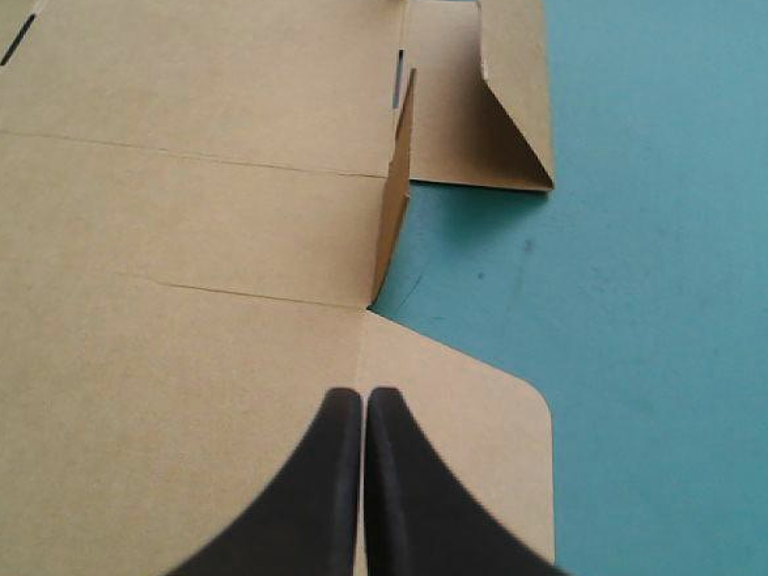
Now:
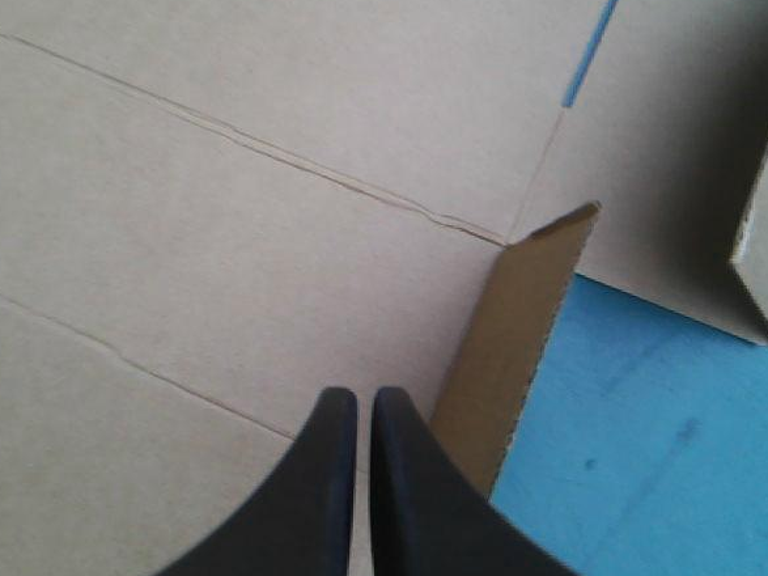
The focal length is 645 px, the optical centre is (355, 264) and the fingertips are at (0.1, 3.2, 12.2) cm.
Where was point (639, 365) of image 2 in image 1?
[485, 220]
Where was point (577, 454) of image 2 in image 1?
[470, 273]
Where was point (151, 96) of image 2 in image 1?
[140, 148]
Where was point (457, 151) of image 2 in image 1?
[343, 139]
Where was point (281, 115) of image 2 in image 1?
[229, 142]
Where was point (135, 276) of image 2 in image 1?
[155, 238]
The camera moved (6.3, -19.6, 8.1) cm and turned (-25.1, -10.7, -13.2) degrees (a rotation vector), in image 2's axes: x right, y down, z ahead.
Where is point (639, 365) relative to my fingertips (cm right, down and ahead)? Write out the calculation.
Match in image 1: (485, 220)
Lens distortion: small
Without the rotation = (485, 220) rotated by (25.1, 10.7, 13.2) degrees = (690, -49)
Disparity in y = -49 − 365 = -414 px
Pixels from centre = -49 − 264 = -313 px
Depth = (focal length × move down − pixels from centre × move ahead) ÷ disparity = (645 × (-19.6) − (-313) × 8.1) ÷ (-414) = (-12642 − (-2535.3)) ÷ (-414) = -10106.7 ÷ (-414) = 24.4 cm
Right of the camera = (x − centre x) × depth ÷ focal length = (639 − 355) × 24.4 ÷ 645 = 10.7 cm
Down from the camera = (y − centre y) × depth ÷ focal length = (365 − 264) × 24.4 ÷ 645 = 3.8 cm
From the fingertips = (right, down, depth) − fingertips = (10.7, 3.8, 24.4) − (0.1, 3.2, 12.2) = (10.6, 0.6, 12.2) cm
If I closed now, would that point be between the fingertips? no
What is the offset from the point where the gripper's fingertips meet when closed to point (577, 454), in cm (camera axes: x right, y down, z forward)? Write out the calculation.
Match in image 1: (470, 273)
Lens distortion: small
Without the rotation = (470, 273) rotated by (25.1, 10.7, 13.2) degrees = (647, 14)
Disparity in y = 14 − 454 = -440 px
Pixels from centre = 14 − 264 = -250 px
Depth = (focal length × move down − pixels from centre × move ahead) ÷ disparity = (645 × (-19.6) − (-250) × 8.1) ÷ (-440) = (-12642 − (-2025)) ÷ (-440) = -10617 ÷ (-440) = 24.1 cm
Right of the camera = (x − centre x) × depth ÷ focal length = (577 − 355) × 24.1 ÷ 645 = 8.3 cm
Down from the camera = (y − centre y) × depth ÷ focal length = (454 − 264) × 24.1 ÷ 645 = 7.1 cm
From the fingertips = (right, down, depth) − fingertips = (8.3, 7.1, 24.1) − (0.1, 3.2, 12.2) = (8.2, 3.9, 11.9) cm
If I closed now, would that point be between the fingertips? no
